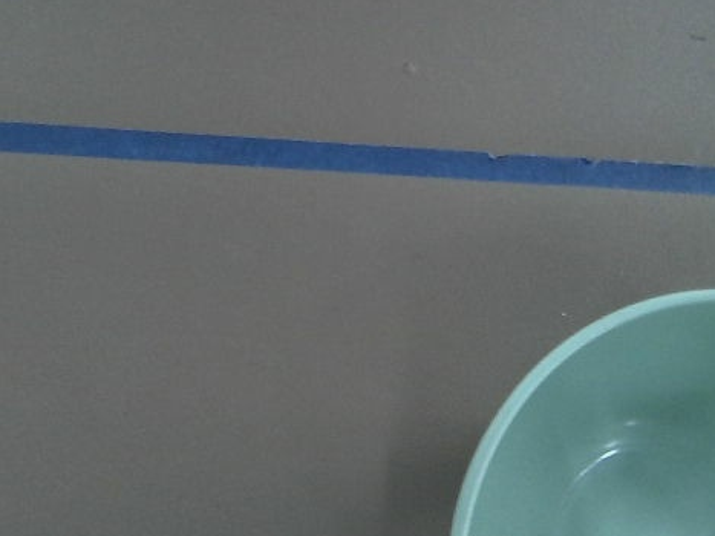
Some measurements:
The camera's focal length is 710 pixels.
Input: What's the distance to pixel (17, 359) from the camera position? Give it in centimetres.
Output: about 21.1cm
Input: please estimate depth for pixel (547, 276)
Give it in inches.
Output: about 8.9in
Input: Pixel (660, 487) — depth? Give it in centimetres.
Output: about 20.6cm
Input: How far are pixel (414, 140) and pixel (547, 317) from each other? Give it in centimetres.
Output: about 7.1cm
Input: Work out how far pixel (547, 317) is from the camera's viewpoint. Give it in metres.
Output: about 0.223m
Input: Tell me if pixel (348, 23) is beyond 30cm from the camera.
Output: no
